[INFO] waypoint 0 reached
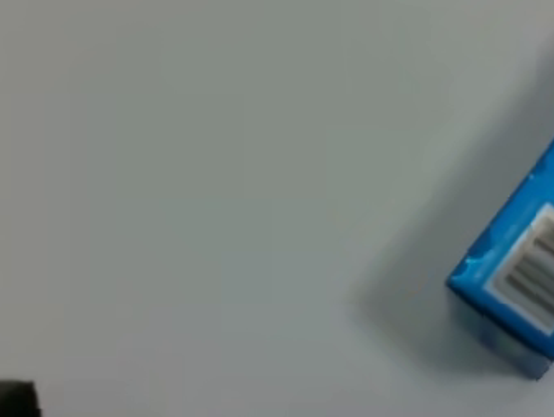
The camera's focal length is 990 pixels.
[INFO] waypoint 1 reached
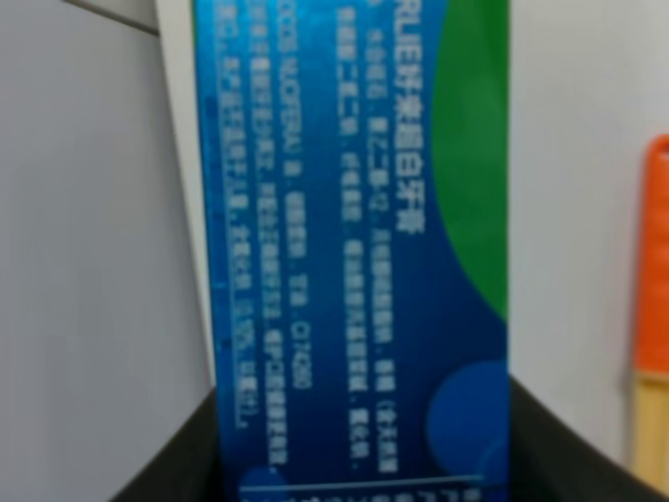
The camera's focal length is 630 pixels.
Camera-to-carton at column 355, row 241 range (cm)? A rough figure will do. 8
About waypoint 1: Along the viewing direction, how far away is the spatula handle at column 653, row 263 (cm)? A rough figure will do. 21
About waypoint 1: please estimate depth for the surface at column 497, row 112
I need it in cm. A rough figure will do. 8
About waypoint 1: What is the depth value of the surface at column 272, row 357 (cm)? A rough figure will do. 8
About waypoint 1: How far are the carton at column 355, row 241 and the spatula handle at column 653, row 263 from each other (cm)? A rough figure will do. 17
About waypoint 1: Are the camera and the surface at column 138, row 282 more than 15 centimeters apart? Yes
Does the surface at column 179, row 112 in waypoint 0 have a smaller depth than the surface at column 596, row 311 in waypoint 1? No
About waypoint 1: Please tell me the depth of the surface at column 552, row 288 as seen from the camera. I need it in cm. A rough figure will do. 24
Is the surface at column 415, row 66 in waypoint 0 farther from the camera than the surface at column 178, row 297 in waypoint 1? Yes
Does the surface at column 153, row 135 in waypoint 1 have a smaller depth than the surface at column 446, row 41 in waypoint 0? Yes
